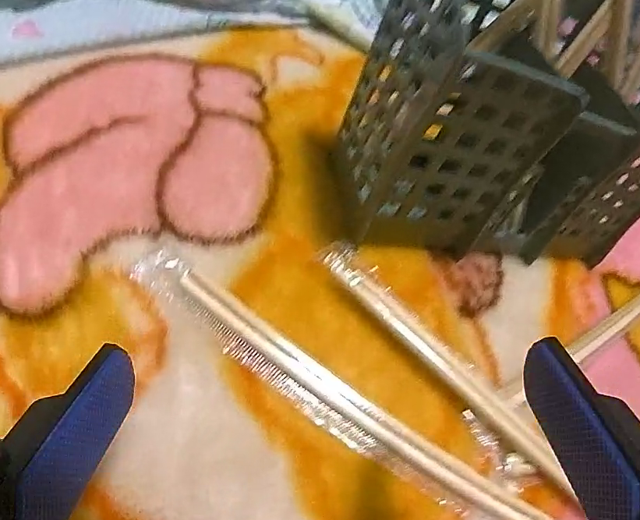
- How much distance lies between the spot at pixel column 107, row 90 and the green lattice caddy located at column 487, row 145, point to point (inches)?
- My estimate is 7.5 in.
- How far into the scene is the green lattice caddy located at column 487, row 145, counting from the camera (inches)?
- Approximately 7.1 in.
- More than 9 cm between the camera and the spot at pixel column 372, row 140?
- yes
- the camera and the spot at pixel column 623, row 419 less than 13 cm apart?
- yes
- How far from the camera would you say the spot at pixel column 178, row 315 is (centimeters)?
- It's 17.3 cm away.
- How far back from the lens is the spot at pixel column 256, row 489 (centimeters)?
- I'd say 14.6 cm.
